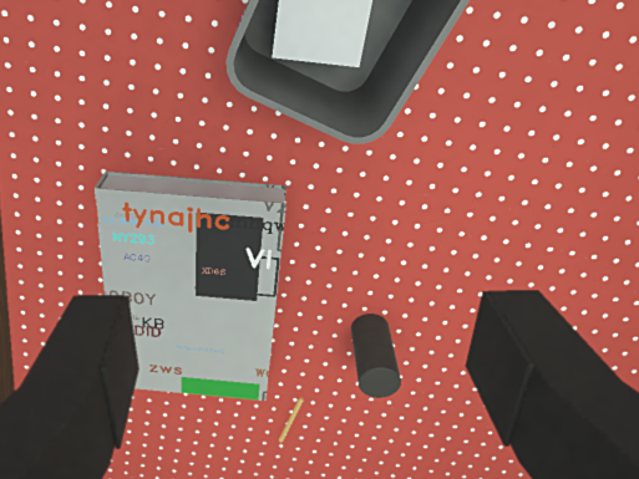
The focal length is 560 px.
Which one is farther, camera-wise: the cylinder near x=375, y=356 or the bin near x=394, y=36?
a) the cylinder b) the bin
a

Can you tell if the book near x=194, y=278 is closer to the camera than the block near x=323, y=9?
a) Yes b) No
b

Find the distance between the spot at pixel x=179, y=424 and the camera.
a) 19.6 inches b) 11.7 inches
a

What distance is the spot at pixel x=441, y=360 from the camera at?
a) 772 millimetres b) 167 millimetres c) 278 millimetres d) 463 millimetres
d

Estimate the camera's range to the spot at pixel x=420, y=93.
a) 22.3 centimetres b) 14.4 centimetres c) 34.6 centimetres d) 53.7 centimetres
c

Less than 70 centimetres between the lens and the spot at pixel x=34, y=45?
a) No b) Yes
b

